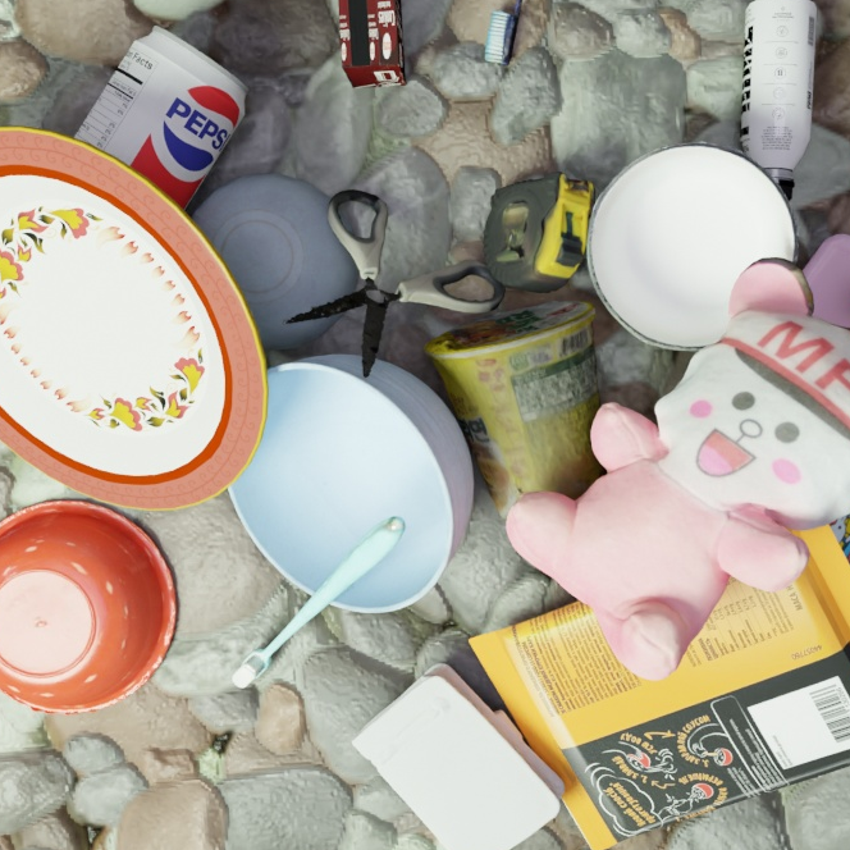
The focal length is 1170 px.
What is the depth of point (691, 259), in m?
0.639
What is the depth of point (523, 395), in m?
0.620
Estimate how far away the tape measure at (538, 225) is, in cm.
67.7
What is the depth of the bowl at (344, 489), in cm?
66.3
